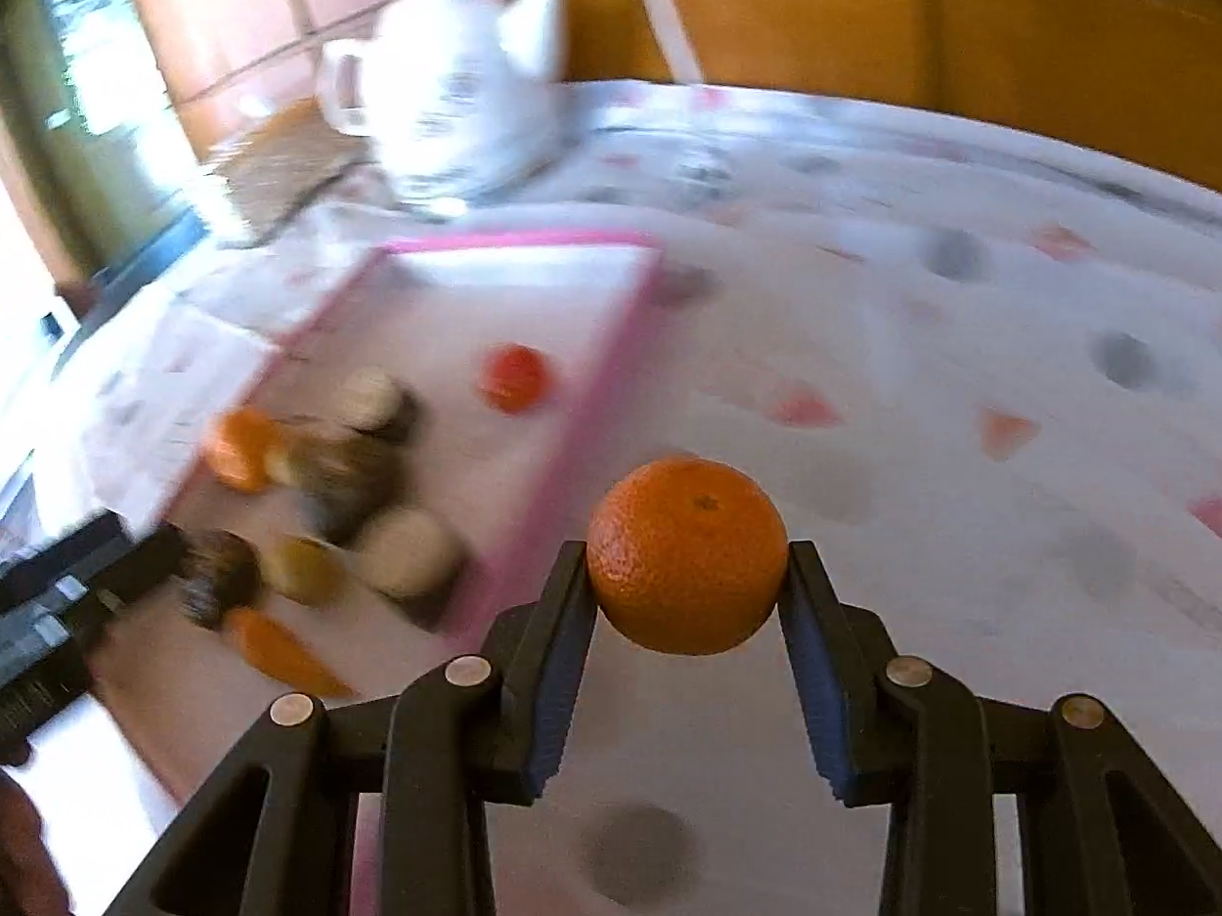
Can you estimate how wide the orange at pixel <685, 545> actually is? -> approx. 3.6 centimeters
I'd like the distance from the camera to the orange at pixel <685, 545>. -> approx. 10.0 centimeters
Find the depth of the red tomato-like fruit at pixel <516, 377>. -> approx. 23.2 centimeters
